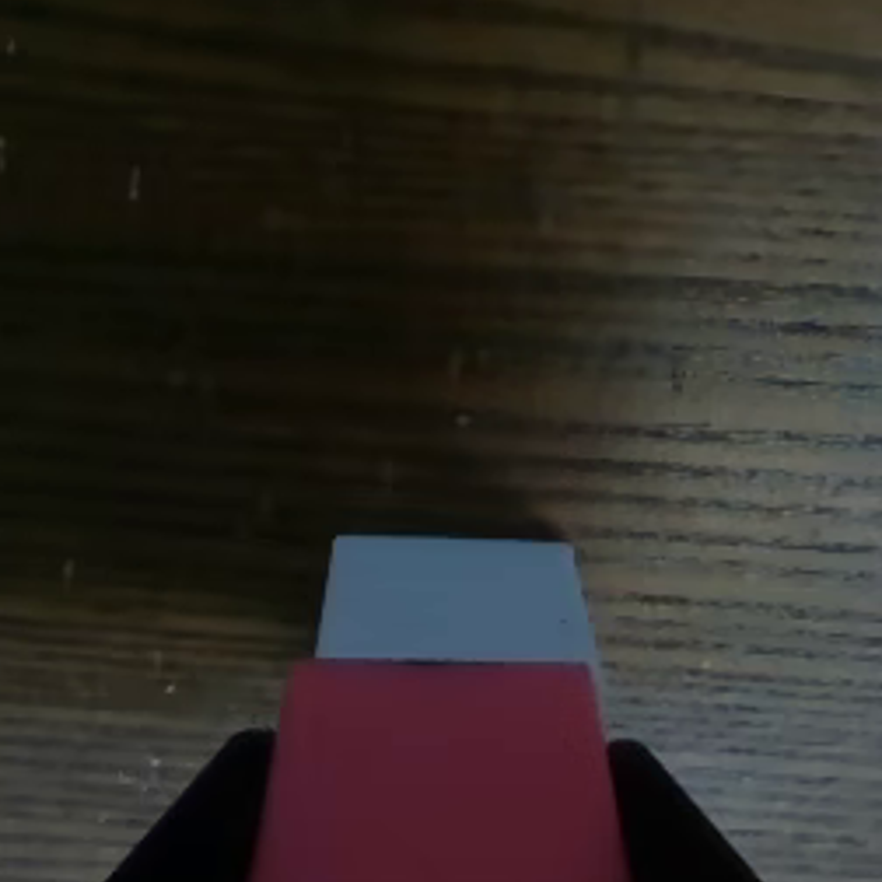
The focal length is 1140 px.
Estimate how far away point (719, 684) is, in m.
0.129
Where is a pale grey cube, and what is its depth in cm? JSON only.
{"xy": [449, 600], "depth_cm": 11.1}
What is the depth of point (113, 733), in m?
0.130
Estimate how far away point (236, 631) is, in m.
0.126
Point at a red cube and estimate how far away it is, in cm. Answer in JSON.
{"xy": [432, 771], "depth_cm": 8.5}
